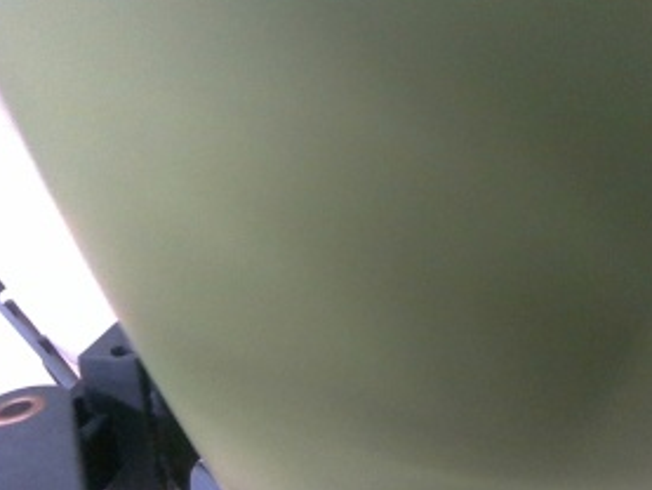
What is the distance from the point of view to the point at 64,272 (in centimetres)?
11.6

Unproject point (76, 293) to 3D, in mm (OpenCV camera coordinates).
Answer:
(-53, 10, 117)

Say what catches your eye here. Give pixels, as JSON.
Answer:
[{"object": "green bottle", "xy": [420, 236]}]

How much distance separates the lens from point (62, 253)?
0.378ft

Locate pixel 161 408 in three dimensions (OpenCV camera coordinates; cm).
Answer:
(-2.3, 2.3, 7.4)

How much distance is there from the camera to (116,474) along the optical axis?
0.238ft

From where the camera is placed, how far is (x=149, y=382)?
0.236 feet

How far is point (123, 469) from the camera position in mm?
73

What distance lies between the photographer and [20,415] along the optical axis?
6.7 centimetres

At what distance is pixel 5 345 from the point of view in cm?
31.7

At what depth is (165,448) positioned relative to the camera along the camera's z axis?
2.95 inches
